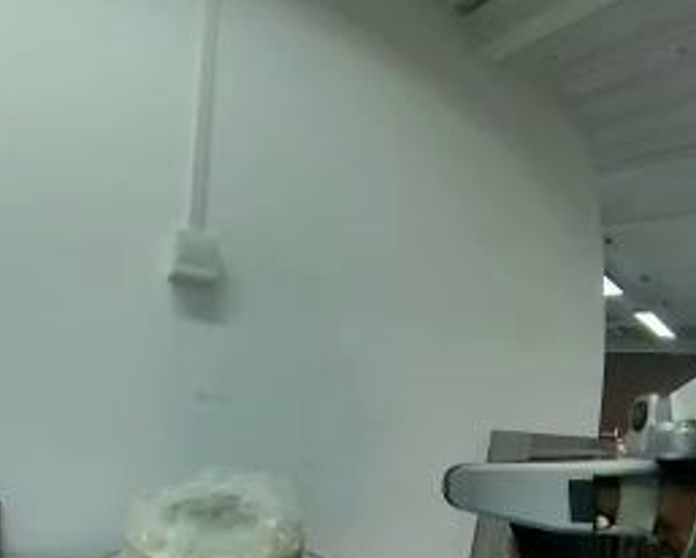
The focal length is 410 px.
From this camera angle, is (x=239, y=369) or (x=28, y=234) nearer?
(x=28, y=234)

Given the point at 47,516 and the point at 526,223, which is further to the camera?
the point at 526,223

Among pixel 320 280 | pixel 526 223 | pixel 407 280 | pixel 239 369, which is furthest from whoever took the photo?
pixel 526 223

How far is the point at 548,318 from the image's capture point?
5.435 ft

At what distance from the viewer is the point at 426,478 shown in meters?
1.080

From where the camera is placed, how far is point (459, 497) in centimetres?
21.1

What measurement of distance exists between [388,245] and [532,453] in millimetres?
761

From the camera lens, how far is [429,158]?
4.372 ft

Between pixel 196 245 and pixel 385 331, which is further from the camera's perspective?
pixel 385 331

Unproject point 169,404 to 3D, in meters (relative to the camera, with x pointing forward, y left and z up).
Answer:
(0.687, 0.328, -0.223)

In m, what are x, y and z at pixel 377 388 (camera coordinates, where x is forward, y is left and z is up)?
(1.019, -0.081, -0.264)

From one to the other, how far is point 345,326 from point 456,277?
460 millimetres

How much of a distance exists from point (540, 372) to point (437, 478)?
2.242 feet

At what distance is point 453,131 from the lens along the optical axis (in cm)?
145.6

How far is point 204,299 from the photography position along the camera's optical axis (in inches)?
30.92

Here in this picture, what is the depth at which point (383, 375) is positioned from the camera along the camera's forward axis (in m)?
1.038

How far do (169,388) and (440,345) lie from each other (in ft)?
2.540

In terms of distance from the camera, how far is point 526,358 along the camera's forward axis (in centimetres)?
150.5

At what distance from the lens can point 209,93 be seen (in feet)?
2.976

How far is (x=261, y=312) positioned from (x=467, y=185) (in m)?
0.884

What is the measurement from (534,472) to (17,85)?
97.4cm

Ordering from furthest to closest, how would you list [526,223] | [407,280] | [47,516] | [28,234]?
[526,223], [407,280], [28,234], [47,516]

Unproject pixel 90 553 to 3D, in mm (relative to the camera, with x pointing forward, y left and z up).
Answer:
(514, 449, -477)
